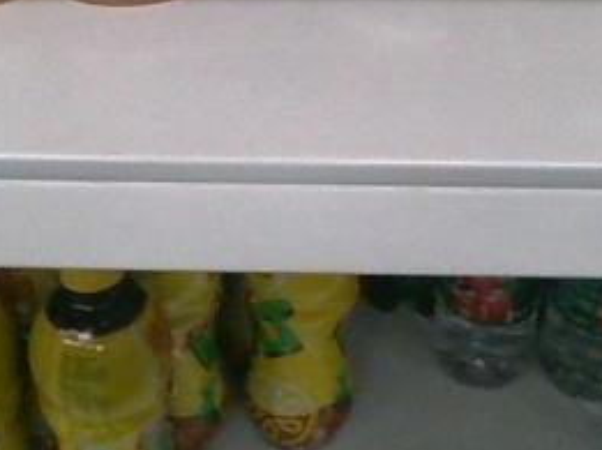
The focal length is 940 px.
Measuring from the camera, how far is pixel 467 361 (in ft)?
2.04

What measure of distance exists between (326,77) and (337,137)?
43 mm

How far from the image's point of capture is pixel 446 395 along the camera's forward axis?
2.062 feet

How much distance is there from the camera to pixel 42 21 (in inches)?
14.60

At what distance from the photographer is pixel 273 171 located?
28.8cm

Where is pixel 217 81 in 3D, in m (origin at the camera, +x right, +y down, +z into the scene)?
(-0.030, -0.051, 0.329)

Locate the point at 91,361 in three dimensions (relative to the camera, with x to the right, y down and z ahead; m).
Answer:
(-0.094, 0.060, 0.420)

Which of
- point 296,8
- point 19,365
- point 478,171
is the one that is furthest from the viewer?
point 19,365

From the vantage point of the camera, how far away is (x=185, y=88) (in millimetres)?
325

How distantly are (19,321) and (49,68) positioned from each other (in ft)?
0.55

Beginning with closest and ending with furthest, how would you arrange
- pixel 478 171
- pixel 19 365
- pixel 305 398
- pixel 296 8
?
pixel 478 171 → pixel 296 8 → pixel 19 365 → pixel 305 398

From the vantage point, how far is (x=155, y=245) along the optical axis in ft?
0.97

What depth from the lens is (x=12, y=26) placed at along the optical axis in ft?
1.20

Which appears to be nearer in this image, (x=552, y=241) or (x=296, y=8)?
(x=552, y=241)

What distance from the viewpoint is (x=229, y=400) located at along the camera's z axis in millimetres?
614

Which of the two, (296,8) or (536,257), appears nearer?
(536,257)

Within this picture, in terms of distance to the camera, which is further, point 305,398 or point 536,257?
point 305,398

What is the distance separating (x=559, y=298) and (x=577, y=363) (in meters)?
0.05

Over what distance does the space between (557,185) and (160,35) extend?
163 millimetres

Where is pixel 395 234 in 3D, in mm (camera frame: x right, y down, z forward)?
(29, 2, 294)

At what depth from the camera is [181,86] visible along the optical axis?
1.072 feet

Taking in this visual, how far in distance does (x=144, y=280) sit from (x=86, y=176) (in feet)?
0.60
